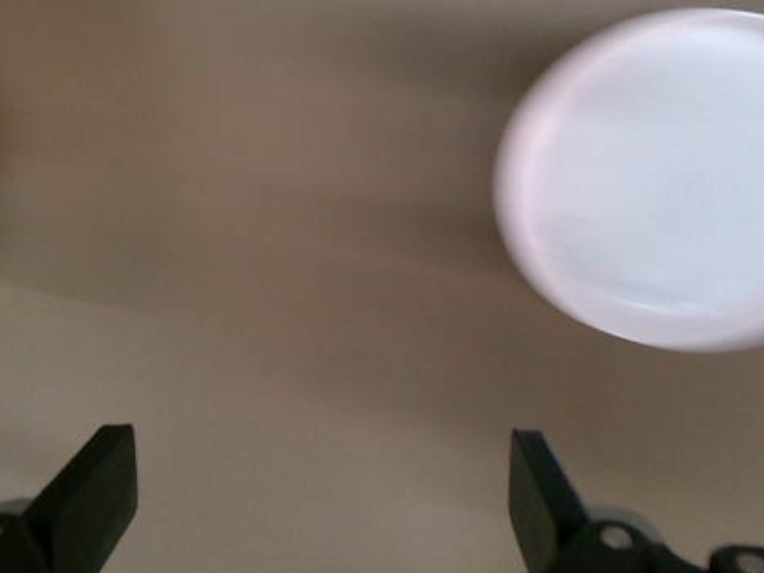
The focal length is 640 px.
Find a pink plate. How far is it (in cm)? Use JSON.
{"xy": [697, 179], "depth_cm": 34.6}
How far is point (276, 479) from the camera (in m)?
0.50
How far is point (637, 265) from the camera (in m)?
0.37
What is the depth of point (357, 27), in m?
0.36
